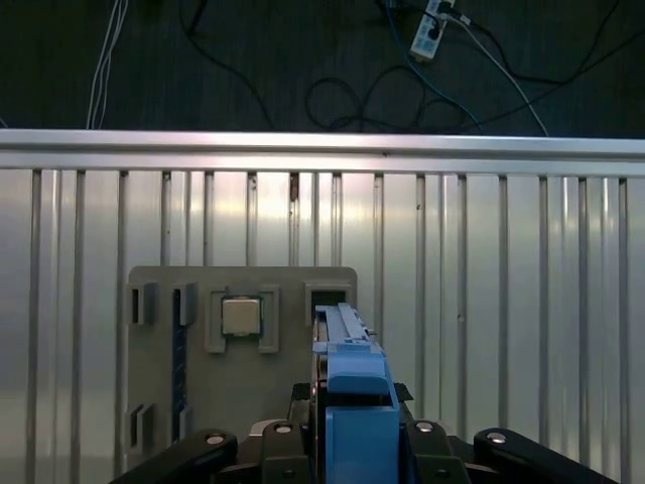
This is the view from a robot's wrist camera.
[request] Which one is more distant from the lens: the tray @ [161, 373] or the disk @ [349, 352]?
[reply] The farther one is the tray.
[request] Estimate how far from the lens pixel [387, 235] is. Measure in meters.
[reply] 0.379 meters.
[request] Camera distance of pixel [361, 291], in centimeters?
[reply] Roughly 37.4 centimeters.
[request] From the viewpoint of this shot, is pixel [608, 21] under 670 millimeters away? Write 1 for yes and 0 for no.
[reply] 0
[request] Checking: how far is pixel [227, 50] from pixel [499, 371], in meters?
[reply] Best guess: 1.203 meters.
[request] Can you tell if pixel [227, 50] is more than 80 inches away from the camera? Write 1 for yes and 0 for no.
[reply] 0
